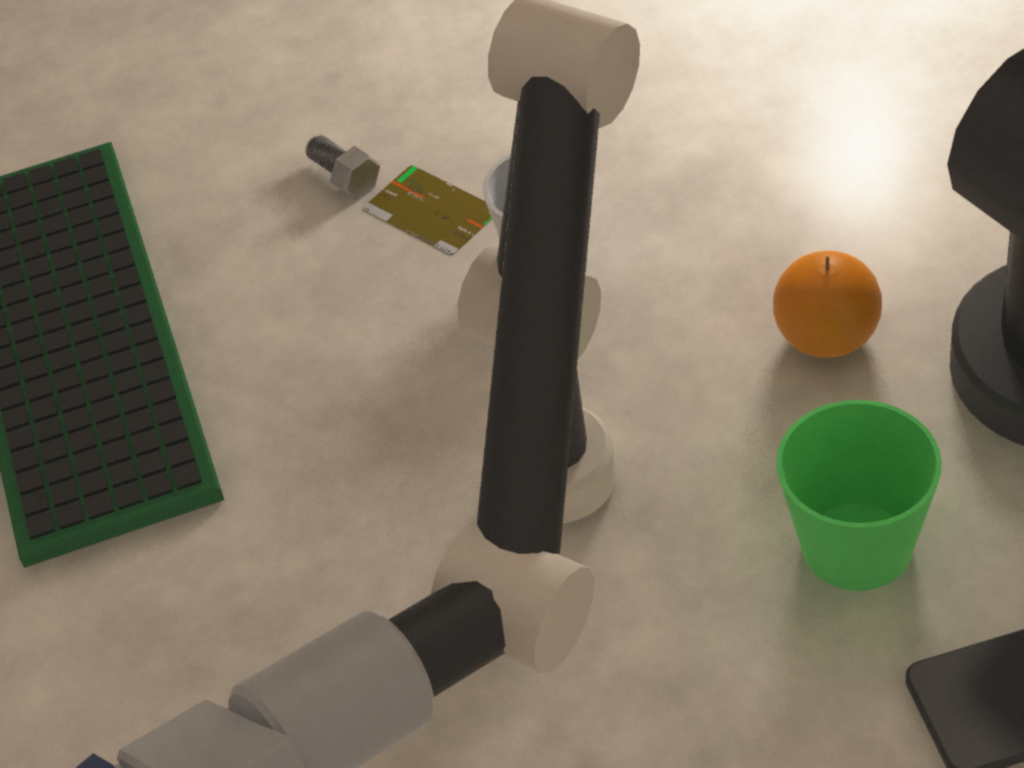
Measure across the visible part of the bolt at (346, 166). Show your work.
True size ≈ 6.0 cm
Edges: (308, 141), (374, 185)
Size in pixels = √((374 − 308)² + (185 − 141)²) = 79 px
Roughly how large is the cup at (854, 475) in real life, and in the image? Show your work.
True size ≈ 10.6 cm
Edges: (818, 576), (881, 403)
Size in pixels = √((881 − 818)² + (576 − 403)²) = 184 px
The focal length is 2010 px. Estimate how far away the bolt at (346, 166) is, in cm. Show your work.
Distance from the camera = focal length × true size / size in pixels = 2010 × 6.0 / 79 = 152.7 cm
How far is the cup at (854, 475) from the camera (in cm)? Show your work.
Distance from the camera = focal length × true size / size in pixels = 2010 × 10.6 / 184 = 115.8 cm
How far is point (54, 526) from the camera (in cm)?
125.0
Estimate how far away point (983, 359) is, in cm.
122.3
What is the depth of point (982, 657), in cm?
111.7
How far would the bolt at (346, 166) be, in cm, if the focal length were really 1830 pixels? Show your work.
Distance from the camera = focal length × true size / size in pixels = 1830 × 6.0 / 79 = 139.0 cm
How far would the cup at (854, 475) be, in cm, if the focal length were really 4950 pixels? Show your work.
Distance from the camera = focal length × true size / size in pixels = 4950 × 10.6 / 184 = 285.2 cm
